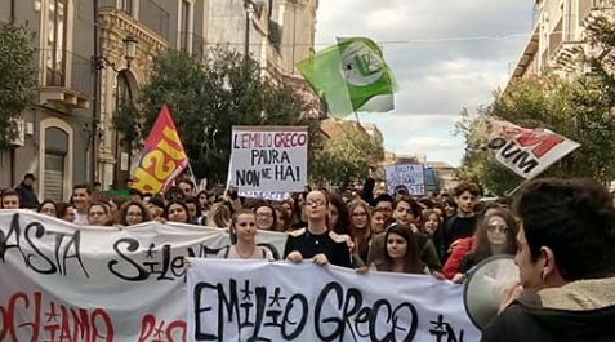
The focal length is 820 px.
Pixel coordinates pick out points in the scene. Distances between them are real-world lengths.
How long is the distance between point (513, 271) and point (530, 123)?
53.4 ft

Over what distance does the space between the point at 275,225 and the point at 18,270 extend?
258cm

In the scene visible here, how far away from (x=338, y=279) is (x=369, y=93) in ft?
31.2

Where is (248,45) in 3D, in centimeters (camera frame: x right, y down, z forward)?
(-369, -771, 5091)

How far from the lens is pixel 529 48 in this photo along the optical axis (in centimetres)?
5640

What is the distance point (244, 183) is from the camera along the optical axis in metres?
11.7

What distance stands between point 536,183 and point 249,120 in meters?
24.0

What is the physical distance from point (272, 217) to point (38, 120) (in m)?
15.1

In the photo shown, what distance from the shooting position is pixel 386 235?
5921 mm

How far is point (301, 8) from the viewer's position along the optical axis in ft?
232

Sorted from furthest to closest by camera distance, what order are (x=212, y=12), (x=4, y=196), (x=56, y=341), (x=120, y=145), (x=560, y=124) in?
(x=212, y=12) → (x=120, y=145) → (x=560, y=124) → (x=4, y=196) → (x=56, y=341)

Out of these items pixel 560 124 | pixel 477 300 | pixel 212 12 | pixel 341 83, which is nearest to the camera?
pixel 477 300

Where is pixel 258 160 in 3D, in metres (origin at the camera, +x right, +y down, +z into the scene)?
(-0.69, -0.14, 11.54)

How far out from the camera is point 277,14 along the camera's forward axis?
66084 mm

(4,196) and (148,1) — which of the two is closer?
(4,196)

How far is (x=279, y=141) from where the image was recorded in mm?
11352

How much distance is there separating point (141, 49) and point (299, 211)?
18.9 m

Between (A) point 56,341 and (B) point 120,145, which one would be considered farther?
(B) point 120,145

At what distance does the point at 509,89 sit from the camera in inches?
1128

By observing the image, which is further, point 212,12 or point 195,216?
point 212,12

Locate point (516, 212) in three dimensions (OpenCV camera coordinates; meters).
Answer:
(0.51, 0.10, 2.04)

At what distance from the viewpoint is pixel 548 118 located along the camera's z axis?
23658 millimetres

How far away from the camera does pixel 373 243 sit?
6.00 meters
